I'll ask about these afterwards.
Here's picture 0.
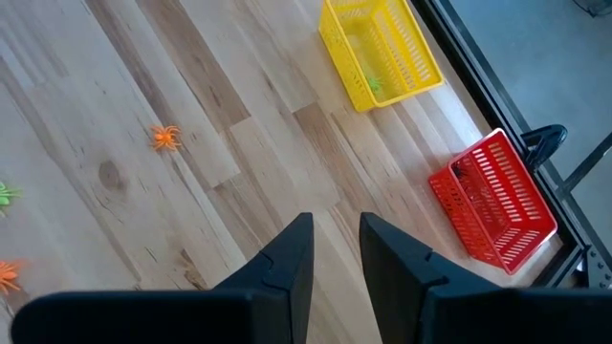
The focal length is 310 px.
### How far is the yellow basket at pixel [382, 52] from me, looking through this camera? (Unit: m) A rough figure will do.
~0.43 meters

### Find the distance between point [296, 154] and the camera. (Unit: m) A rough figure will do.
~0.36 meters

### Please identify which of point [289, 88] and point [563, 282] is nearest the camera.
Point [289, 88]

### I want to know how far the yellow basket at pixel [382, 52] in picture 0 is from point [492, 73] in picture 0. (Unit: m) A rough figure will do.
~1.73 meters

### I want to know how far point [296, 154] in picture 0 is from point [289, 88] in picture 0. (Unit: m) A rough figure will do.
~0.08 meters

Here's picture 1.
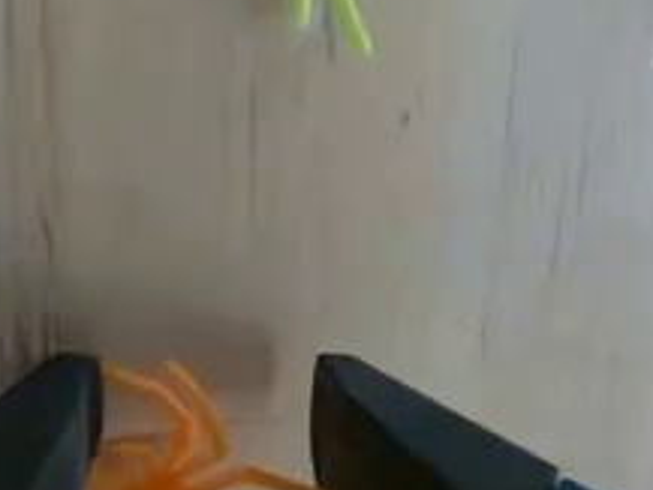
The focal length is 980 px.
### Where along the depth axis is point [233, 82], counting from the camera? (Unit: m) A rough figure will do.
~0.09 meters

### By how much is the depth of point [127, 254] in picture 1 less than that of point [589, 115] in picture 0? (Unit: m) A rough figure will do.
1.93 meters

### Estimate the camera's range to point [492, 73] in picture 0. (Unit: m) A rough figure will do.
~1.81 meters

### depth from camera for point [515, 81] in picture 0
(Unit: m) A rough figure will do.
~1.86 meters

